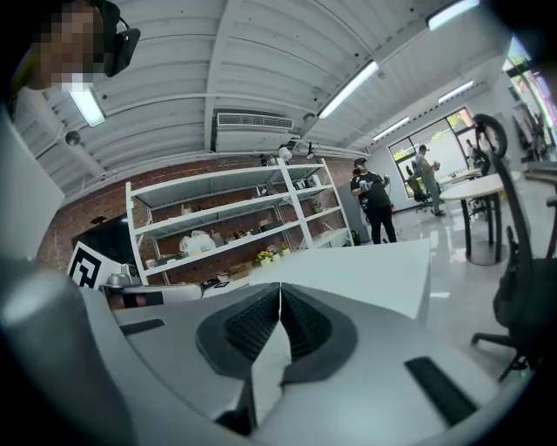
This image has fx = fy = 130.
Prompt: the depth at point [373, 274]?
1: 0.40 m 2: 0.73 m 3: 0.22 m 4: 0.12 m
Response: 1

Prompt: Relative to the camera, is point [268, 229] farther off than point [351, 228]?
1: No 2: Yes
Response: 1

Prompt: Give the depth of point [216, 188] relative to the camera.
1: 0.52 m 2: 0.97 m 3: 3.37 m 4: 1.81 m
Response: 4

Prompt: distance from camera to point [212, 195]?
1: 1.93 m 2: 1.22 m
Response: 1

Prompt: Point [366, 276] — depth?
1: 0.28 m 2: 0.41 m 3: 0.20 m 4: 0.14 m
Response: 2

Prompt: In this picture, how far from the camera is point [200, 226]?
1: 11.04 m 2: 1.76 m 3: 5.98 m 4: 3.24 m
Response: 2

